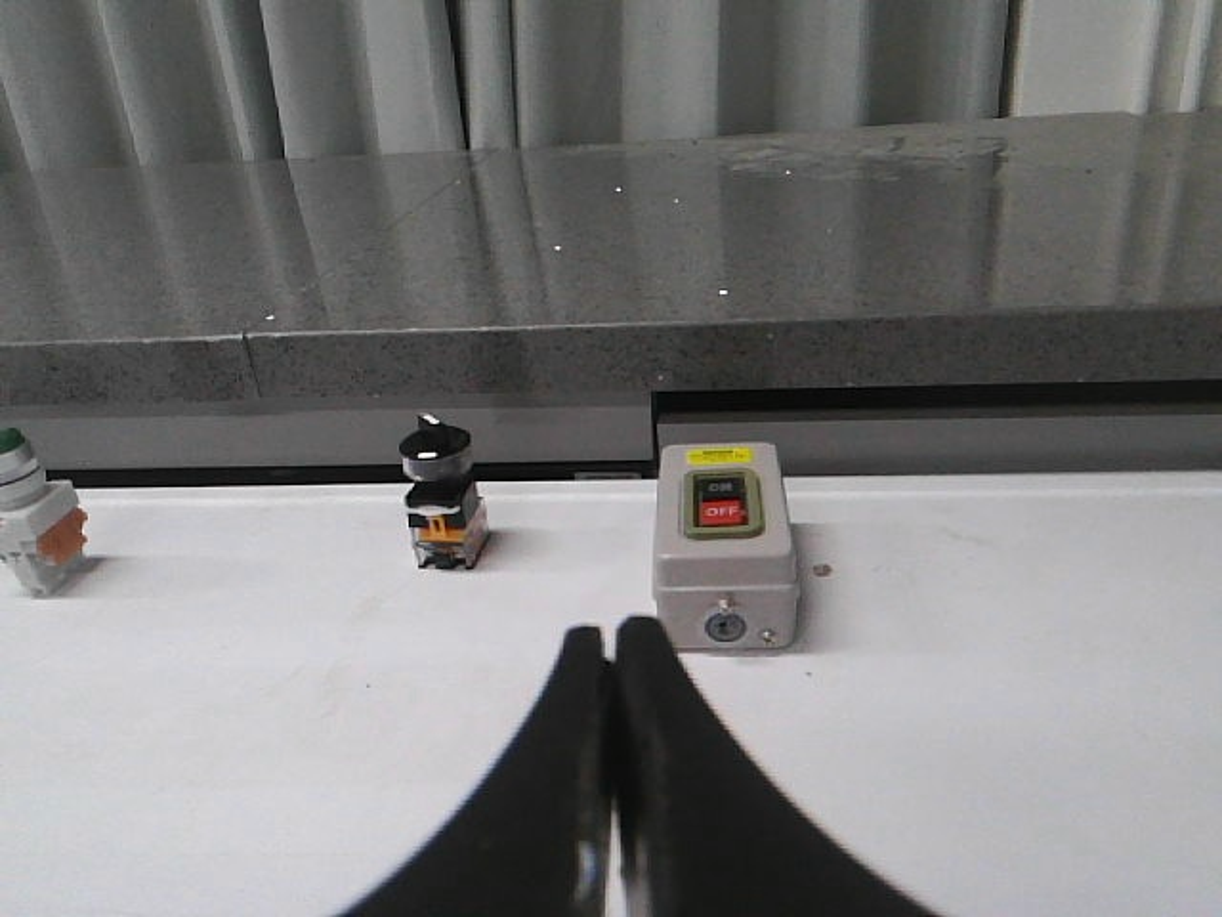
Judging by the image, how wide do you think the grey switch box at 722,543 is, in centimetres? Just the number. 5.6
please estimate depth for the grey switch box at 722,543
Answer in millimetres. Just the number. 380
